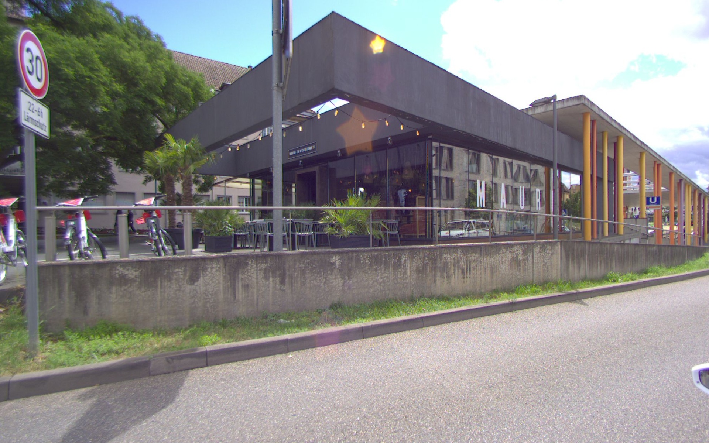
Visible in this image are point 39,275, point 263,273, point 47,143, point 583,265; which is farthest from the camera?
point 47,143

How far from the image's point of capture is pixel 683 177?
37.5 m

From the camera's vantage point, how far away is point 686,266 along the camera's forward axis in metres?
11.2

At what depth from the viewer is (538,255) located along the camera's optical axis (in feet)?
27.0

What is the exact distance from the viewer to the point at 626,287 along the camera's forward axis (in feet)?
27.2

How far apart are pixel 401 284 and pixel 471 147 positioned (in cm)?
777

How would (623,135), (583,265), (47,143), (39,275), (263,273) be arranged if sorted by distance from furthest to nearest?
(623,135) > (47,143) > (583,265) > (263,273) > (39,275)

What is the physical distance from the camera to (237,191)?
33733 mm

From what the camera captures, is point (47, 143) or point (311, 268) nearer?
point (311, 268)

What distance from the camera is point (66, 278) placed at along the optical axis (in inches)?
165

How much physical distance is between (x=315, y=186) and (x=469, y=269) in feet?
24.9

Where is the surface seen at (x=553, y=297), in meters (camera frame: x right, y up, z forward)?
(3.71, -1.33, 6.87)

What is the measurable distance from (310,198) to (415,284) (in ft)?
24.0

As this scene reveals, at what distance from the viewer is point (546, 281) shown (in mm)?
7905

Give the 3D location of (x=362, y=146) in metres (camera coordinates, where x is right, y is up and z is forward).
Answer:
(0.17, 2.48, 12.13)

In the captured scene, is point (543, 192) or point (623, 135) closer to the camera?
point (543, 192)

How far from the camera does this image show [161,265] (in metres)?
4.64

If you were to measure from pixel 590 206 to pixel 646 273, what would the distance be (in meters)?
8.97

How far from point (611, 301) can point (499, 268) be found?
2050 mm

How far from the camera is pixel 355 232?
843 cm

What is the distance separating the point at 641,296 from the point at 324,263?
653 centimetres

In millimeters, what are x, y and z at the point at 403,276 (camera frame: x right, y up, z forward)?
(825, -896, 6452)

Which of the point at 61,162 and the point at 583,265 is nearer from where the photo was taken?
the point at 583,265
